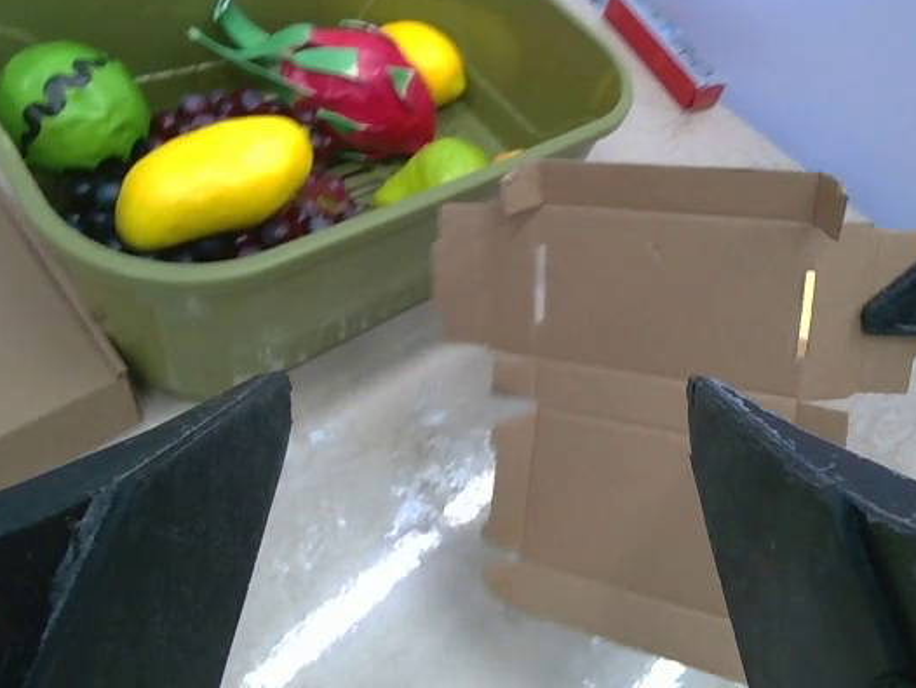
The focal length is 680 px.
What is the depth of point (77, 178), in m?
0.404
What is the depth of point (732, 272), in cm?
29.3
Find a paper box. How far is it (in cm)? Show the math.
Location: (613, 283)
Opposite edges: (659, 653), (683, 170)
Size in the image = sqrt((683 - 659)^2 + (653 - 170)^2) = 484 px
Actual size: about 21.5 cm
Distance = focal length * actual size / size in the image = 680 * 21.5 / 484 = 30.2 cm
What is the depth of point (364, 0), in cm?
58.0
